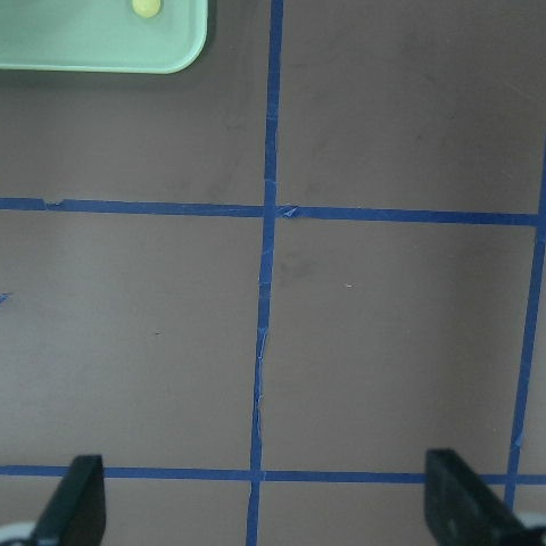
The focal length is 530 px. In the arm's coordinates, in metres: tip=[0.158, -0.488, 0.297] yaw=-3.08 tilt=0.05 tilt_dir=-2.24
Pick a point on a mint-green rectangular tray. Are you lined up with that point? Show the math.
Mint-green rectangular tray: pixel (35, 34)
Where the gripper would land: (228, 317)
Gap right in the picture ≈ -0.148 m
Gap up in the picture ≈ 0.234 m
Picture right, in the arm's axes = (cos(yaw), sin(yaw)) = (cos(-3.08), sin(-3.08)) = (-0.998, -0.062)
Picture up, in the arm's axes = (-sin(yaw), cos(yaw)) = (0.062, -0.998)
Move = gap right * picture right + gap up * picture up = -0.148 * (-0.998, -0.062) + 0.234 * (0.062, -0.998) = (0.162, -0.224) m
Goal = tip + move = (0.158, -0.488) + (0.162, -0.224) = (0.320, -0.712) m
Length of the move = sqrt(0.162^2 + (-0.224)^2) = 0.276 m
Lined up (within 0.02 m)? 0.276 >= 0.02, so no
